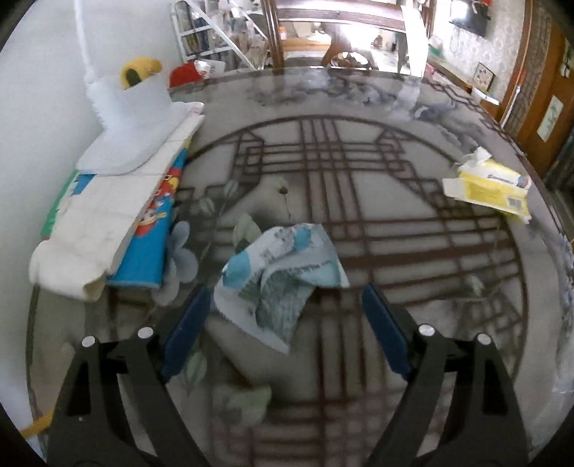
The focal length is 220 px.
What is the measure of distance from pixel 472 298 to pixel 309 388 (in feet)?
0.50

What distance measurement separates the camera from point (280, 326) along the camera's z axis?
131mm

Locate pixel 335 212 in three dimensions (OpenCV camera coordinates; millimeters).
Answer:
(42, -18, 191)

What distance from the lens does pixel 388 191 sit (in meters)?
0.20

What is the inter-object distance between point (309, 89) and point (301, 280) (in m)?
0.34

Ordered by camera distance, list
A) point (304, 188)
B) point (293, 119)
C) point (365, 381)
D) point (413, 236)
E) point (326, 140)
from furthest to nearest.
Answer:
1. point (293, 119)
2. point (326, 140)
3. point (304, 188)
4. point (413, 236)
5. point (365, 381)

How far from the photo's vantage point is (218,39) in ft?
1.90

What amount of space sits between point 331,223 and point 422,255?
0.279 feet

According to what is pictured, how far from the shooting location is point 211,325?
0.485 ft

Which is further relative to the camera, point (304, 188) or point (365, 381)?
point (304, 188)

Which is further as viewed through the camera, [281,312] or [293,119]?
[293,119]

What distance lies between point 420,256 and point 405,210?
4.7 cm

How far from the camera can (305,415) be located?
0.11 meters

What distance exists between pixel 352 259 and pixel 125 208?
21.4 cm

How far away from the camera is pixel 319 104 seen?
0.29 m

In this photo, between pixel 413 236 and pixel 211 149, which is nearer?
pixel 413 236

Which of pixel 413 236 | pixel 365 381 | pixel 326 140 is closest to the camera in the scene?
pixel 365 381

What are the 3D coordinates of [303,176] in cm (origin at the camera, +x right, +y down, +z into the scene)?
(1.6, -5.6, 21.5)

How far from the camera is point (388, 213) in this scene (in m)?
0.19

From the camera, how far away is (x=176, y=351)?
6.8 cm

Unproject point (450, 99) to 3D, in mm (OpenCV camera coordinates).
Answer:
(358, -289, 325)

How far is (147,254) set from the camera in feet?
0.54

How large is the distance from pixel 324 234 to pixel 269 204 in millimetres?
69
